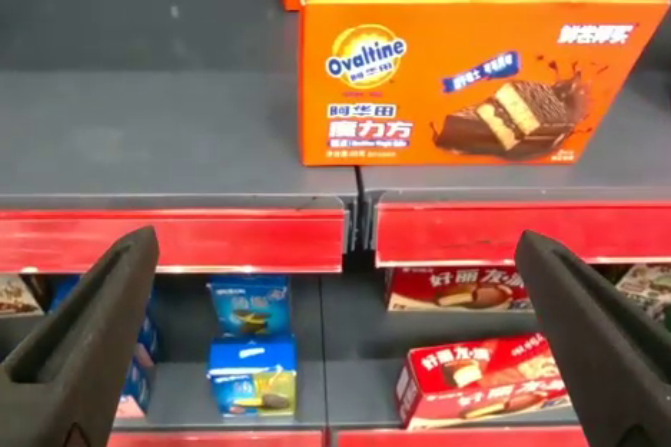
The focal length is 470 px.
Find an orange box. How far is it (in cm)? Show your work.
Position in the image: (447, 80)
Endpoints: (301, 82), (623, 82)
Apparent span = 623 - 301 = 322 px
Real span ~ 17.4 cm
Depth = focal length * real span / apparent span = 470 * 17.4 / 322 = 25.4 cm
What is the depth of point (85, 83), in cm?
35.4
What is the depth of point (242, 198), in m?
0.293
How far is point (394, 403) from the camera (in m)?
0.580
